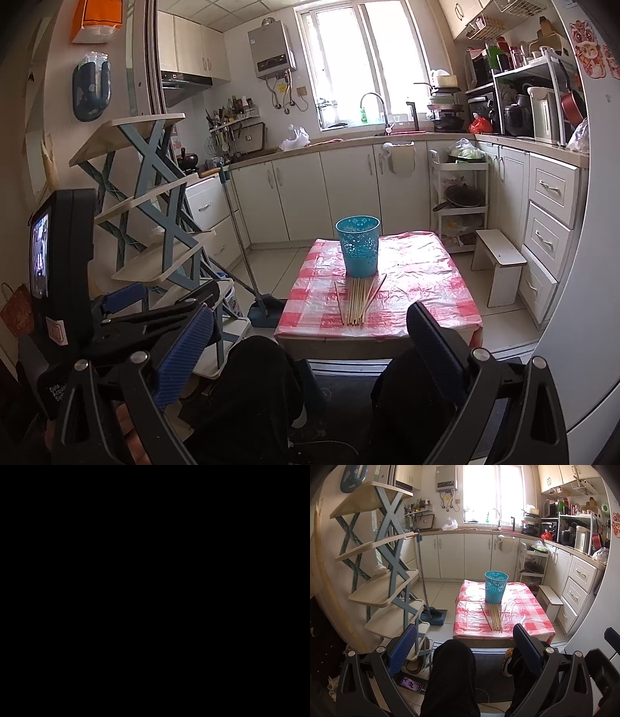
Is it the case that the surface at (440, 512) lies farther from the camera than the surface at (402, 647)? Return a boolean. true
Distance of the surface at (441, 501) from the lens? I need it in mm. 1540
How much deeper does the surface at (439, 498) sit in the image than the surface at (464, 596)? I need it in mm. 972
depth from camera for the surface at (484, 687)
I need it in mm. 477
The surface at (566, 581): less than 400mm from camera? Return a boolean. false
